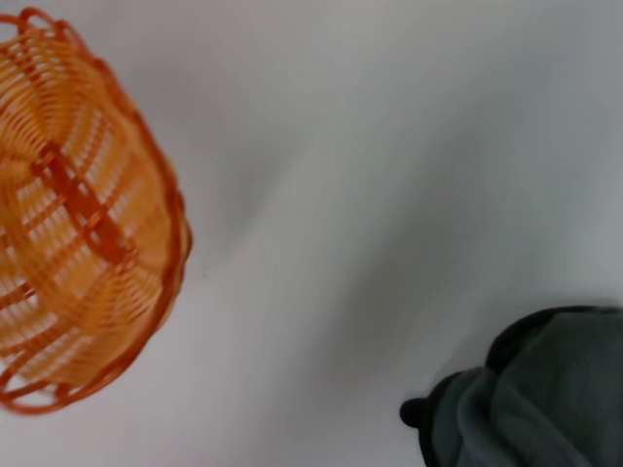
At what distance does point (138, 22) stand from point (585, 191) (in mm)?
300

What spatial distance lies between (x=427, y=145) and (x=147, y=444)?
0.25 meters

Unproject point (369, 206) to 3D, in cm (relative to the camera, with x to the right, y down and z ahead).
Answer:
(4.4, -1.3, 36.2)

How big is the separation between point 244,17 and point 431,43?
121mm

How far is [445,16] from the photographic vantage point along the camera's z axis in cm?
36.1

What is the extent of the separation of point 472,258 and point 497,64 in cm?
11.3

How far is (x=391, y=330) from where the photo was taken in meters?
0.35

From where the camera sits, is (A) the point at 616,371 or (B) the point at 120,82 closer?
(A) the point at 616,371

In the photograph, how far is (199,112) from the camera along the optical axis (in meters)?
0.39

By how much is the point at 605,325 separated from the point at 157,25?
324 millimetres

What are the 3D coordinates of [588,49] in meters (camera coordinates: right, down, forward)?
(0.165, -0.101, 0.343)

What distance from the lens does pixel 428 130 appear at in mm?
358

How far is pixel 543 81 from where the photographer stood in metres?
0.35

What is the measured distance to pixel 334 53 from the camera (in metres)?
0.37

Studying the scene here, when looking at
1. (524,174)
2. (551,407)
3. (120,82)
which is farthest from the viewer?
(120,82)

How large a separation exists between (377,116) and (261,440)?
0.681ft

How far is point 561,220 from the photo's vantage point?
1.114 feet

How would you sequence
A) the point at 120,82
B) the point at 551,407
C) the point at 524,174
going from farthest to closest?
the point at 120,82 → the point at 524,174 → the point at 551,407

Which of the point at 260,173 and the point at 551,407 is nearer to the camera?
the point at 551,407

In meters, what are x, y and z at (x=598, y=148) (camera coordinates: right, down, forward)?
(0.168, -0.044, 0.338)

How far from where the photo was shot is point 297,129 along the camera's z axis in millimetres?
375

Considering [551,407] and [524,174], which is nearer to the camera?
[551,407]

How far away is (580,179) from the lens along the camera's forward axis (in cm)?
33.9
